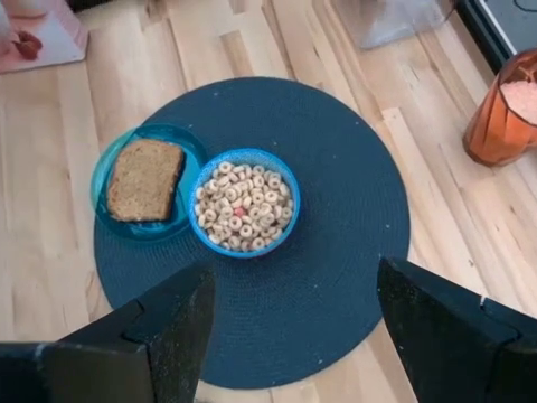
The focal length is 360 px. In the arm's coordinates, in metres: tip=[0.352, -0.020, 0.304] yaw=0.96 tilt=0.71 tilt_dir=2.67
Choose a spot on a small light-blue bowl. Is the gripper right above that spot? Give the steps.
Small light-blue bowl: at (243, 156)
Spot straight below the gripper: (309, 316)
Gap right in the image ≈ -0.066 m
Gap up in the image ≈ 0.170 m
Image right, in the arm's axes = (cos(yaw), sin(yaw)) = (cos(0.96), sin(0.96)) = (0.574, 0.819)
Image up, in the arm's axes = (-sin(yaw), cos(yaw)) = (-0.819, 0.574)
Move = gap right * image right + gap up * image up = -0.066 * (0.574, 0.819) + 0.170 * (-0.819, 0.574) = (-0.177, 0.044) m
Target = tip + move = (0.352, -0.020) + (-0.177, 0.044) = (0.175, 0.024) m
Distance to move = sqrt((-0.177)^2 + 0.044^2) = 0.182 m
Lined up (within 0.02 m)? 0.182 >= 0.02, so no
